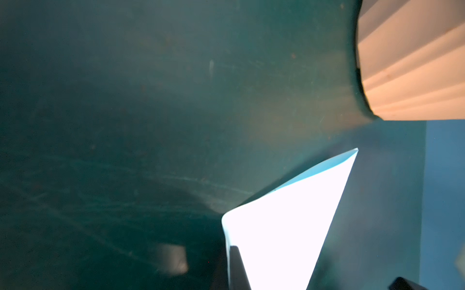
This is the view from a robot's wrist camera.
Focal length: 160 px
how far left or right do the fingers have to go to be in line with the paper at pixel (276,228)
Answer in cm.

right 3.5 centimetres

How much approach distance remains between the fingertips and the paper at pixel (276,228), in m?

0.021 metres

